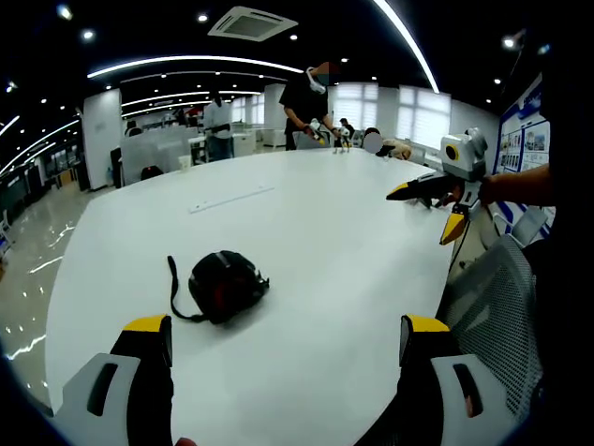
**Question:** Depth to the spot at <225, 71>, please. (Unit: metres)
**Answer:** The depth is 3.763 metres.

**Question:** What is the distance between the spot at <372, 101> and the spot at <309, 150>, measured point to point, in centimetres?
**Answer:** That's roughly 494.9 centimetres.

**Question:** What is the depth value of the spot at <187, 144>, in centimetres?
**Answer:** Close to 102.6 centimetres.

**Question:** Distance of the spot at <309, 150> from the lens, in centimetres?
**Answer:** The depth is 153.7 centimetres.

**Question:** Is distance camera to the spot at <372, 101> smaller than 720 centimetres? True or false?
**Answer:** true

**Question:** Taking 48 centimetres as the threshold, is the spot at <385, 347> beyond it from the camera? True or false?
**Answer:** false

